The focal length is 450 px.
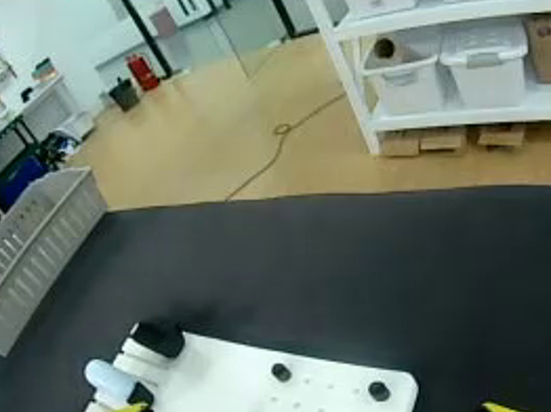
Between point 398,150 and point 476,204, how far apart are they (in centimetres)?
145.3

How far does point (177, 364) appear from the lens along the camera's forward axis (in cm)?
37.8

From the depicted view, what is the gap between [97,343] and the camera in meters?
0.468

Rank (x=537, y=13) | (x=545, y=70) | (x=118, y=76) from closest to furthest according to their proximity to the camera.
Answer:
(x=537, y=13) → (x=545, y=70) → (x=118, y=76)

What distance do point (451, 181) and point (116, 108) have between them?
4.065 metres

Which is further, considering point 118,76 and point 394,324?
point 118,76

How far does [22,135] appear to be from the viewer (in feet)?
11.825

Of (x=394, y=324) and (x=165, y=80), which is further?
(x=165, y=80)

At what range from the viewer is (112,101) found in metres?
4.807

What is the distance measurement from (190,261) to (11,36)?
464.1cm

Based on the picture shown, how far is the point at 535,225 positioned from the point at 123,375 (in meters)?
0.363

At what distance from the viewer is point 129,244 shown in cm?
59.6

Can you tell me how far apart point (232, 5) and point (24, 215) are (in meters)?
3.268

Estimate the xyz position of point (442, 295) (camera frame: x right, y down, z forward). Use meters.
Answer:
(0.126, 0.067, 0.315)

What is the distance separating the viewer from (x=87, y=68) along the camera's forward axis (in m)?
4.593

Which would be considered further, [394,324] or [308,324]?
[308,324]

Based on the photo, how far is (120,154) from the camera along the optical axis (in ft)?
11.120

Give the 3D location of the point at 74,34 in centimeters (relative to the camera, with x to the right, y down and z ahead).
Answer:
(-230.0, -197.1, 442.2)

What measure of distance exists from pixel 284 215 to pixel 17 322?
0.454 metres

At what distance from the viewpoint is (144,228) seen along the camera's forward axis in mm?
612

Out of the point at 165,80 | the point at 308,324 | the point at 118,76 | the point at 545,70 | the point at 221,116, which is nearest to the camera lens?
the point at 308,324

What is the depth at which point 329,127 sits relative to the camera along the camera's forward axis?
2.206m

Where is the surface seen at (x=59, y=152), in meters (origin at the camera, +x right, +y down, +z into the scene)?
(-2.114, -0.565, 3.987)
